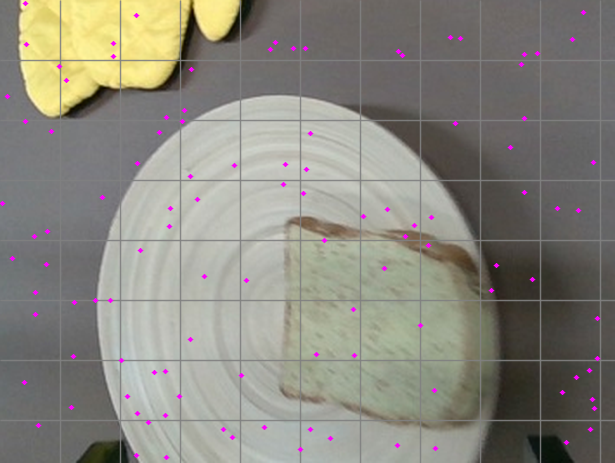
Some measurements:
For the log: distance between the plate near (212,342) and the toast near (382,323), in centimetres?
15.8

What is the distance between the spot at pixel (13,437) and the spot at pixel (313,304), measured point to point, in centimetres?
37.4

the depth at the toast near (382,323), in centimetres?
38.4

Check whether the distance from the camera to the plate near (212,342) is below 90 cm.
yes

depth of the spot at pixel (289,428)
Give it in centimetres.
46.1

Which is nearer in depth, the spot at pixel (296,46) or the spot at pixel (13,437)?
spot at pixel (296,46)

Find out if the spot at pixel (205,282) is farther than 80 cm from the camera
no

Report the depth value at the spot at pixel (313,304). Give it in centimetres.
42.3

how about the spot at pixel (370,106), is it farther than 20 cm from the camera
yes

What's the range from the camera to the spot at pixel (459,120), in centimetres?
40.5

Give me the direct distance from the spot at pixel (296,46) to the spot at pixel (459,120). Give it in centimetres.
13.2

